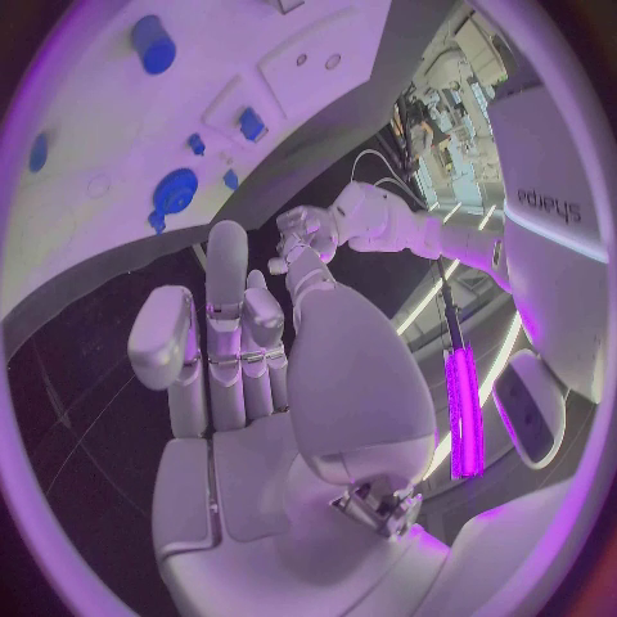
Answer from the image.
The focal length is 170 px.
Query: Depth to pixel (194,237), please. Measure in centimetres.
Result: 35.0
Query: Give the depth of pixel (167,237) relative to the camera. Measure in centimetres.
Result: 25.0
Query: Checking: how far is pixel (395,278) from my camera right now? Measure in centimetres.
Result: 136.9
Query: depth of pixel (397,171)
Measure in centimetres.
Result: 60.1
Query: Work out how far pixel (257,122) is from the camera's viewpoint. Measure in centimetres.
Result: 14.9
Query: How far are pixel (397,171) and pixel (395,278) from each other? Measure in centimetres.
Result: 90.3
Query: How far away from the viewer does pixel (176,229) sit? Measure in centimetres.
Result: 25.1
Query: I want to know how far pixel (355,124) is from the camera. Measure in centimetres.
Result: 34.3
